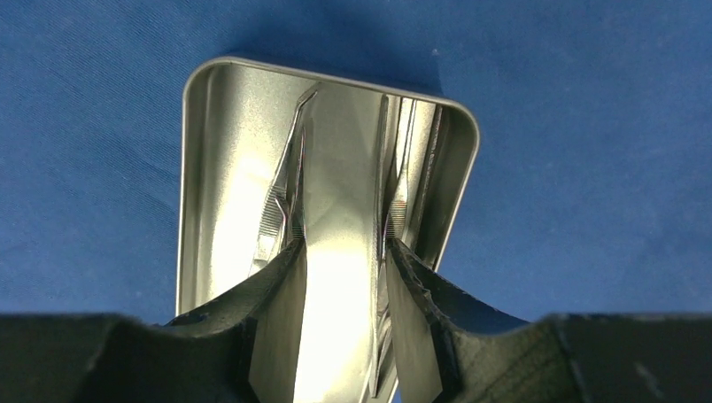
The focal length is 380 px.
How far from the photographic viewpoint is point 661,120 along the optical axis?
150 millimetres

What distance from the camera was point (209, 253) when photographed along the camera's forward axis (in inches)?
6.00

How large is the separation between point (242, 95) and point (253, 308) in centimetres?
7.6

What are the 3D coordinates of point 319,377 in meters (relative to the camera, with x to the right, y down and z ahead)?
(-0.018, 0.088, 0.190)

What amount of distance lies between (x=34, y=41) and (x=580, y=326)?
0.154 m

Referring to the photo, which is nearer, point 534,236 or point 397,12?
point 397,12

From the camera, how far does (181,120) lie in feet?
0.422

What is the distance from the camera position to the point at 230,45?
121 mm

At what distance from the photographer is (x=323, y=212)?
15.1cm

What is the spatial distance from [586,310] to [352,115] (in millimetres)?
152

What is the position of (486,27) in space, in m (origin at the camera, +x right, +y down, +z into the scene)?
(0.043, -0.058, 0.127)

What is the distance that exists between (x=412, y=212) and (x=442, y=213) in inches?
0.50

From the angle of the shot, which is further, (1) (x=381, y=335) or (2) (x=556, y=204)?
(1) (x=381, y=335)

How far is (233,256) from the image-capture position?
0.155 m

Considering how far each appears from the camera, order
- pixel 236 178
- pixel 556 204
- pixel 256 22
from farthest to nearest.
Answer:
pixel 556 204
pixel 236 178
pixel 256 22

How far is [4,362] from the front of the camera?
0.031 m

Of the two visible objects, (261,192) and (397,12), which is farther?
(261,192)

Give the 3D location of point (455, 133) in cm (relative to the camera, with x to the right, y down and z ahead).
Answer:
(3.6, -2.4, 13.8)

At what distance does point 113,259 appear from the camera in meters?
0.147

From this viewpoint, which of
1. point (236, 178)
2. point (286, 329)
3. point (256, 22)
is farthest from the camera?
point (236, 178)

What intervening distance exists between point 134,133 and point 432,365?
12.0cm

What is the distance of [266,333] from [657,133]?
166mm

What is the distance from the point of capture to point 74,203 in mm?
136
